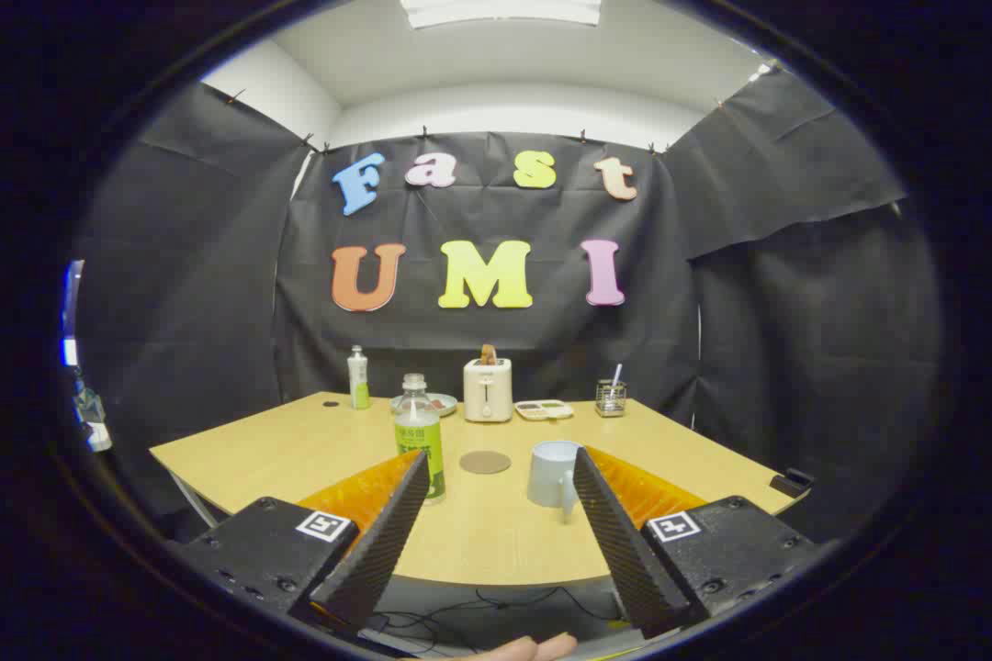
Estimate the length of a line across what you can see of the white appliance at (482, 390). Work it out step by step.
Actual size ≈ 12.6 cm
Edge pixels: (463, 390), (512, 390)
Apparent size = 512 - 463 = 49 px
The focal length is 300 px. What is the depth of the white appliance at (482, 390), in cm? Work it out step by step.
Depth = focal length × actual size / apparent size = 300 × 12.6 / 49 = 77.1 cm
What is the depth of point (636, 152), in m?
1.100
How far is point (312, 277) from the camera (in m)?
1.031
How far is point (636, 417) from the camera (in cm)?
73.5
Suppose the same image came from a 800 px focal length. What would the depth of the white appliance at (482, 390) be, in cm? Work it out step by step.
Depth = focal length × actual size / apparent size = 800 × 12.6 / 49 = 205.7 cm
